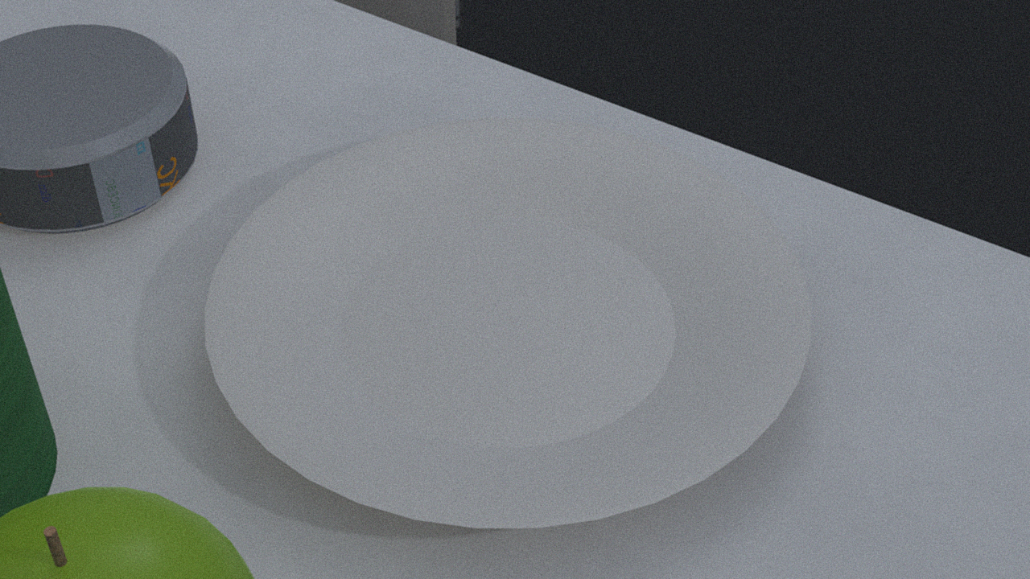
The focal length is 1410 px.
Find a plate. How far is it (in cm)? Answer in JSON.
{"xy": [508, 322], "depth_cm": 44.1}
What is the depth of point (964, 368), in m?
0.431
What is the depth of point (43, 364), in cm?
43.3
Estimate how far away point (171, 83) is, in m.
0.486
